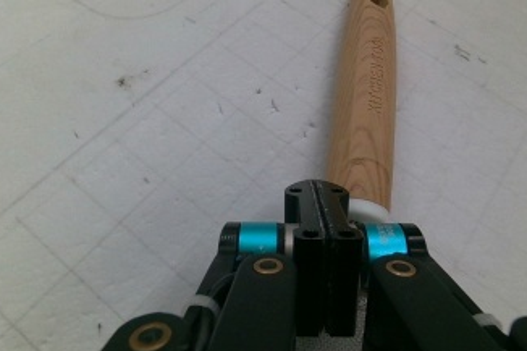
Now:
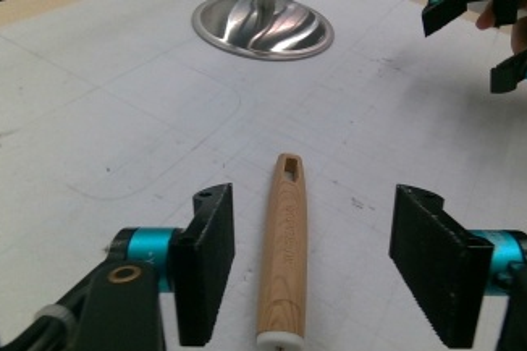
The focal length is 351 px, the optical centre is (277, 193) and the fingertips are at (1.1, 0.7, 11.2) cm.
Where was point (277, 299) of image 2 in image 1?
[359, 158]
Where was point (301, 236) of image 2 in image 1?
[391, 81]
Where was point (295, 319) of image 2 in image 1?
[381, 186]
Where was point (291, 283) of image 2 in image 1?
[379, 139]
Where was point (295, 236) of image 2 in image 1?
[383, 79]
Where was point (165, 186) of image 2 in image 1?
[199, 8]
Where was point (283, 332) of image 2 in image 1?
[365, 201]
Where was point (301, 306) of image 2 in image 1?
[389, 171]
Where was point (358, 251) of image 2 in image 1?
[460, 114]
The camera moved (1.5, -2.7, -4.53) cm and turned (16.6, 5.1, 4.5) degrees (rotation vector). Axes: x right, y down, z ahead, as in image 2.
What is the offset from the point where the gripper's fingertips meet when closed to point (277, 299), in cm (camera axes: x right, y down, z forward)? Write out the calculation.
In image 1: (359, 158)
Lens distortion: small
Without the rotation = (359, 158) rotated by (-16.6, -5.1, -4.5) degrees = (328, 255)
Parallax in x = 328 - 277 = 51 px
Pixels from centre = 328 - 277 = 51 px
Depth = (focal length * move right - pixels from centre * move ahead) / parallax = (351 * 1.5 - 51 * (-4.53)) / 51 = (526.5 - (-231.03)) / 51 = 757.53 / 51 = 14.9 cm
Right of the camera = (x - centre x) * depth / focal length = (277 - 277) * 14.9 / 351 = 0.0 cm
Down from the camera = (y - centre y) * depth / focal length = (299 - 193) * 14.9 / 351 = 4.5 cm
From the fingertips = (right, down, depth) - fingertips = (0.0, 4.5, 14.9) - (1.1, 0.7, 11.2) = (-1.1, 3.8, 3.7) cm
Would closing now pinch that exact spot? no
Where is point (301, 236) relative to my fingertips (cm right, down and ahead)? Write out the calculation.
In image 1: (391, 81)
Lens distortion: small
Without the rotation = (391, 81) rotated by (-16.6, -5.1, -4.5) degrees = (348, 181)
Parallax in y = 181 - 236 = -55 px
Pixels from centre = 181 - 193 = -12 px
Depth = (focal length * move down - pixels from centre * move ahead) / parallax = (351 * (-2.7) - (-12) * (-4.53)) / (-55) = (-947.7 - 54.36) / (-55) = -1002.06 / (-55) = 18.2 cm
Right of the camera = (x - centre x) * depth / focal length = (301 - 277) * 18.2 / 351 = 1.2 cm
Down from the camera = (y - centre y) * depth / focal length = (236 - 193) * 18.2 / 351 = 2.2 cm
From the fingertips = (right, down, depth) - fingertips = (1.2, 2.2, 18.2) - (1.1, 0.7, 11.2) = (0.1, 1.5, 7.0) cm
Would closing now pinch that exact spot? no
